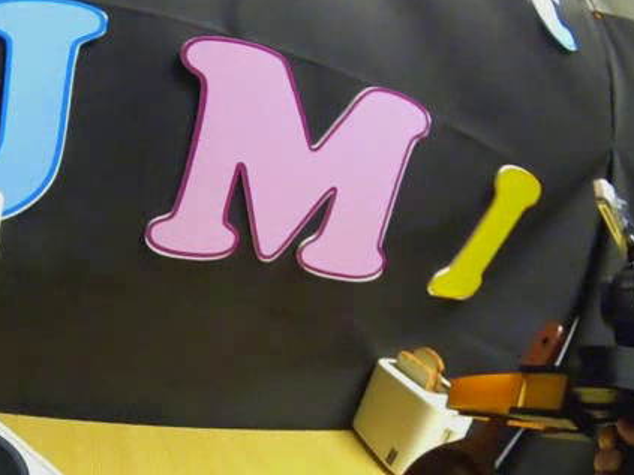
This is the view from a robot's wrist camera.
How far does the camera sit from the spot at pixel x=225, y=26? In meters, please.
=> 0.514 meters
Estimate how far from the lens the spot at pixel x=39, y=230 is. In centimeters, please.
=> 47.2 centimeters
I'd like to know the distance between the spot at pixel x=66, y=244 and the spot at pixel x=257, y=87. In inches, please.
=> 12.2 inches
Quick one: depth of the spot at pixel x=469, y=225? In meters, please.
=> 0.792 meters
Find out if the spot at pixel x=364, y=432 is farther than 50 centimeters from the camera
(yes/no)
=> yes
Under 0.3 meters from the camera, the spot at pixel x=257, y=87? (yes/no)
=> no
